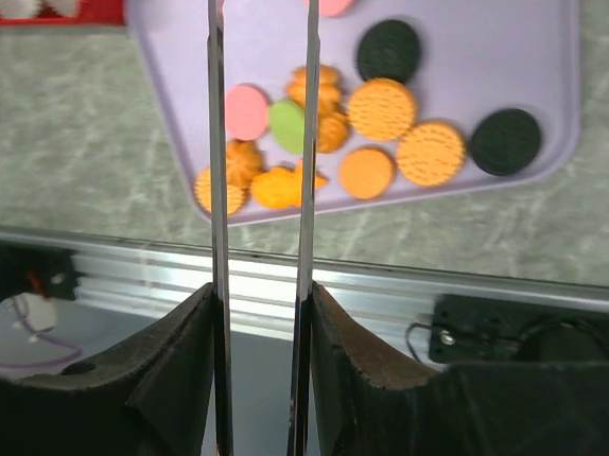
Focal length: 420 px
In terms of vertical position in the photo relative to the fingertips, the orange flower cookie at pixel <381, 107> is further up.
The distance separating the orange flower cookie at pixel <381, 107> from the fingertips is 0.206 m.
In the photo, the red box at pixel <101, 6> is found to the left of the gripper.
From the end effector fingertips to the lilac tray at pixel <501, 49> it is 0.250 m.
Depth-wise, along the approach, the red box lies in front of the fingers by 0.256 m.
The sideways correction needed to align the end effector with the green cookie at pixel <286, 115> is 0.011 m to the right.
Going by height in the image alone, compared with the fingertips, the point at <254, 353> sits lower.
